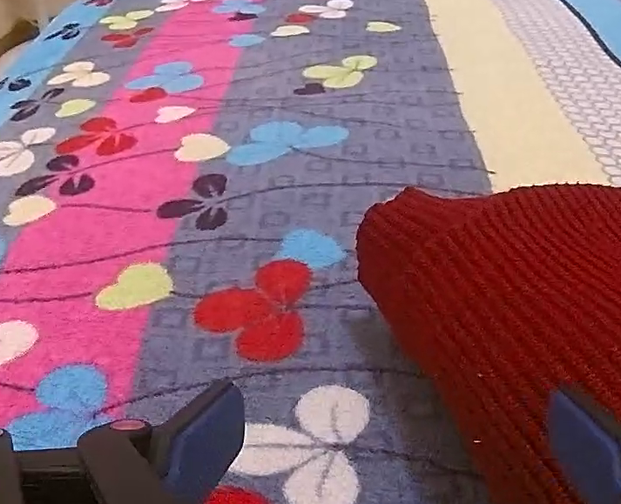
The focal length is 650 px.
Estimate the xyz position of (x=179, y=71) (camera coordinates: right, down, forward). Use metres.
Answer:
(-0.129, -0.171, 0.602)

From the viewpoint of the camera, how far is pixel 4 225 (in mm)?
409

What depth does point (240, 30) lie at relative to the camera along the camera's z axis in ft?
2.271

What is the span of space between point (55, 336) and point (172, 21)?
506mm

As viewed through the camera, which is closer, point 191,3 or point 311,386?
point 311,386

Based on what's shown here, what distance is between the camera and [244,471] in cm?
26.3

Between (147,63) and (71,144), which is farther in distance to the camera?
(147,63)

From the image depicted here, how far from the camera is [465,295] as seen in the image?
0.738 feet

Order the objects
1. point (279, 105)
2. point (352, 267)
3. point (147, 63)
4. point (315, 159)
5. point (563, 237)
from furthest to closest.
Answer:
point (147, 63), point (279, 105), point (315, 159), point (352, 267), point (563, 237)

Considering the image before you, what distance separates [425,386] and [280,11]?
566mm

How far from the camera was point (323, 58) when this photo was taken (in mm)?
615

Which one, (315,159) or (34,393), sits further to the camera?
(315,159)

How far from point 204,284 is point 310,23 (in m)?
0.438

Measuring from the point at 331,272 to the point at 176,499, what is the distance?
0.286m

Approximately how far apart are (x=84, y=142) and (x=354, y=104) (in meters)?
0.224

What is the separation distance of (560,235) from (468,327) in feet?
0.166

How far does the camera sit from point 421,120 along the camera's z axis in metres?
0.504

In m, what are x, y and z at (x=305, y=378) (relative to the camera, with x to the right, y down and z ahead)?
(-0.003, 0.059, 0.302)

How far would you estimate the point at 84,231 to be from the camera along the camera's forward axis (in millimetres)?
400

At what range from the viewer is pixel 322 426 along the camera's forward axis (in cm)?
28.0

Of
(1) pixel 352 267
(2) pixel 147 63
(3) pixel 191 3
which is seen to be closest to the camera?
(1) pixel 352 267

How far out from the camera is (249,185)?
437mm

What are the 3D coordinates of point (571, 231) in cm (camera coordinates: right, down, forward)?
(9.6, -0.7, 22.7)
